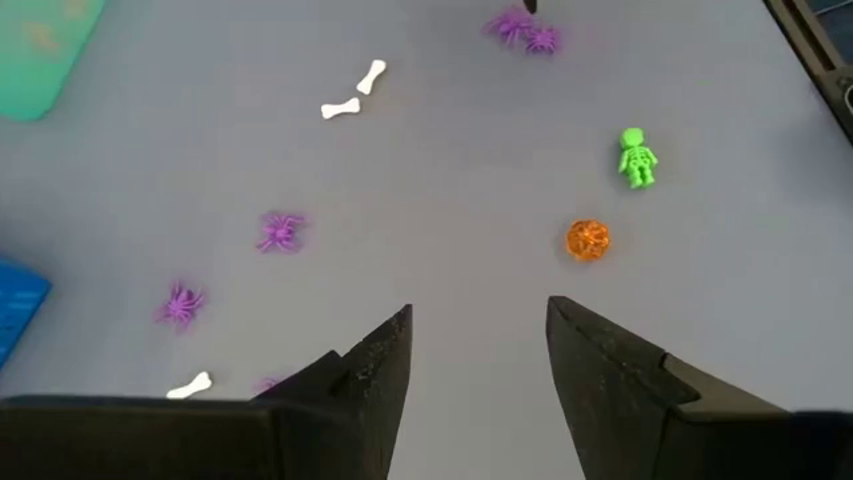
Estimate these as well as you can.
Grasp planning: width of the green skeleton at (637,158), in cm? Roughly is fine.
2
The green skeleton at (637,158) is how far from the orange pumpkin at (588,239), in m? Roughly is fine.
0.06
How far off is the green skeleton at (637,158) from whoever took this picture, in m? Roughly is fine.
0.24
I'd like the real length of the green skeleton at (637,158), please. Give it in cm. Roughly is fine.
4
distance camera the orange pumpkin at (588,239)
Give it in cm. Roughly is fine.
24
